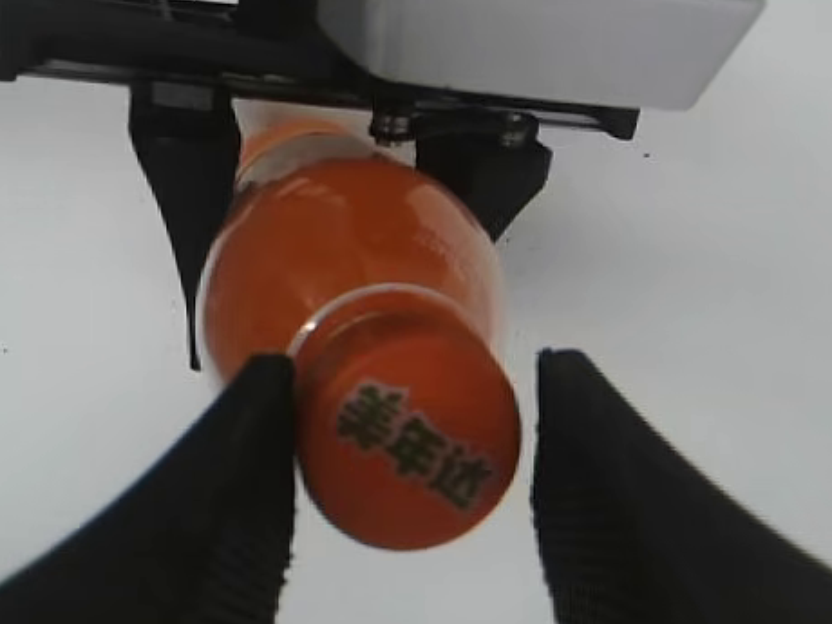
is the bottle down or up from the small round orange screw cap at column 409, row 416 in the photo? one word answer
up
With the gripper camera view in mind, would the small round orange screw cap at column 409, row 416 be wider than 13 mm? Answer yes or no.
yes
